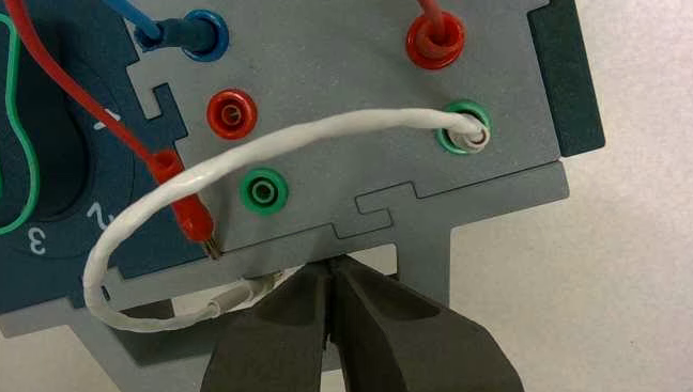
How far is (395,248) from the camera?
134 millimetres

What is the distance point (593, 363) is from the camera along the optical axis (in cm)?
21.9

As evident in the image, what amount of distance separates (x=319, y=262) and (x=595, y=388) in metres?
0.166

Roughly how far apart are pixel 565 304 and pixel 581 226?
3.7 centimetres

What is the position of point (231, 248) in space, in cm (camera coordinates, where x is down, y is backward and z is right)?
(1.6, -13.8, -3.6)

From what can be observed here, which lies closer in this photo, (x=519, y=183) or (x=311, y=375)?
(x=311, y=375)

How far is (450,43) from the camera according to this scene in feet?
0.370

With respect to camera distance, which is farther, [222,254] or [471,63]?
[222,254]

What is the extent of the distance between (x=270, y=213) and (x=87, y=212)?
0.206ft

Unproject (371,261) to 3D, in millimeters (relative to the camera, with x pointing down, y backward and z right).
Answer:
(19, -137, 7)

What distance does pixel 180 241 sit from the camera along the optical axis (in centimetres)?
14.0

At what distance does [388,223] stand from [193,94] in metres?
0.067

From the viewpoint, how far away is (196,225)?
12.0 centimetres

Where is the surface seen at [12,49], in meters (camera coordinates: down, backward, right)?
(-0.038, -0.107, -0.085)

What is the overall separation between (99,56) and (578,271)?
0.205 m

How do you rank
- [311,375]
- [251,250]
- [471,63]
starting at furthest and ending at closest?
[251,250], [471,63], [311,375]

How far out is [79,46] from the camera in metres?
0.126

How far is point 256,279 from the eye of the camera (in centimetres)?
14.2

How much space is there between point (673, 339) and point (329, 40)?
0.658 feet

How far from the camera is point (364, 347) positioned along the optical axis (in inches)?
3.81

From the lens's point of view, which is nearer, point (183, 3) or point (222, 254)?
point (183, 3)

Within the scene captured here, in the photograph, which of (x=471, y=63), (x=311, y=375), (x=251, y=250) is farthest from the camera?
(x=251, y=250)

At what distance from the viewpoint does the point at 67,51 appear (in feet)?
0.416
